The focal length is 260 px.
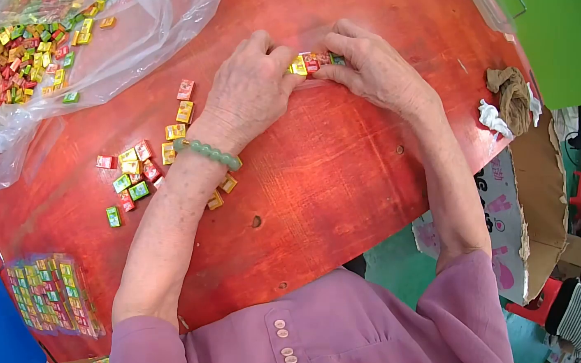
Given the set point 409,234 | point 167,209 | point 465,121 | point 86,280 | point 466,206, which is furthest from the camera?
point 409,234

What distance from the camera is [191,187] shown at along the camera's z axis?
205mm

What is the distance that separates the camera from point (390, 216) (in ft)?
1.026

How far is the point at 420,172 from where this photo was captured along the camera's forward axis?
31.3cm

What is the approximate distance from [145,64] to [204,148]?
179 mm

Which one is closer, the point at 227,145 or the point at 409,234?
the point at 227,145

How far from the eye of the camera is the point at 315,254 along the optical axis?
0.998ft

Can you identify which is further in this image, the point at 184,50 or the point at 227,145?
the point at 184,50

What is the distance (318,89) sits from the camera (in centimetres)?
29.7

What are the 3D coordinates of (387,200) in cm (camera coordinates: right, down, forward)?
(12.5, 2.4, 31.1)

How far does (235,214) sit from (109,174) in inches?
7.07

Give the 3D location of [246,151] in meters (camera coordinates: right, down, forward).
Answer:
(-0.051, -0.035, 0.291)

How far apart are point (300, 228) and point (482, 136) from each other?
331 millimetres

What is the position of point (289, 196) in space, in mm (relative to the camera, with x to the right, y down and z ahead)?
(-2, 17, 297)

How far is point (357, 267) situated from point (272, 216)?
0.315 metres

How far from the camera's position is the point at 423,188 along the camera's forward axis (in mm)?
312

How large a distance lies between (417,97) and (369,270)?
1004mm

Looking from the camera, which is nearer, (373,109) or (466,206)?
(466,206)

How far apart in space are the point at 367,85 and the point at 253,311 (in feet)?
0.939

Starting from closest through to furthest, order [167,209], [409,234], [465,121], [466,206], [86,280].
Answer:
[167,209], [466,206], [86,280], [465,121], [409,234]

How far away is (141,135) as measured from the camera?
27.6cm

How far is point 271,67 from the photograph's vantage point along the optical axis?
0.214 m

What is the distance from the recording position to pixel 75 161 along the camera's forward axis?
0.874 ft
